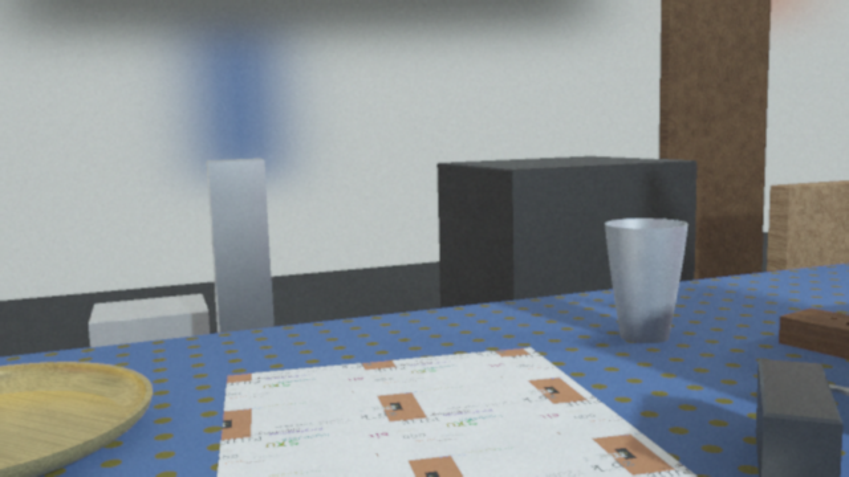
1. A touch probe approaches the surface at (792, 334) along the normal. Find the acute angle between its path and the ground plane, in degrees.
0
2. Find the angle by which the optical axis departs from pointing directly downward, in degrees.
82
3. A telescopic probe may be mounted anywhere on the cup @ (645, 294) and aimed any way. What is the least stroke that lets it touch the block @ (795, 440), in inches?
6.3
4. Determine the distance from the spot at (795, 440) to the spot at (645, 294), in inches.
9.4
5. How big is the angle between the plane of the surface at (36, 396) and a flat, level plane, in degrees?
1
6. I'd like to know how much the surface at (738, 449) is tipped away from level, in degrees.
0
